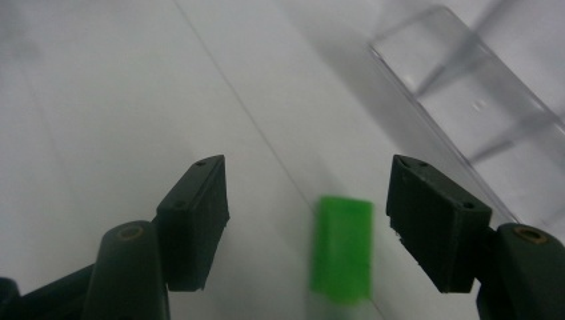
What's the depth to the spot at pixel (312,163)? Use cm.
14.2 cm
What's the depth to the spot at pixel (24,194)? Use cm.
13.6 cm
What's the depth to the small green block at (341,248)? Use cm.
11.6 cm
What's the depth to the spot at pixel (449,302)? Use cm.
12.3 cm
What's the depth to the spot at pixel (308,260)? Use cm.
12.8 cm
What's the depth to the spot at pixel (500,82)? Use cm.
15.6 cm
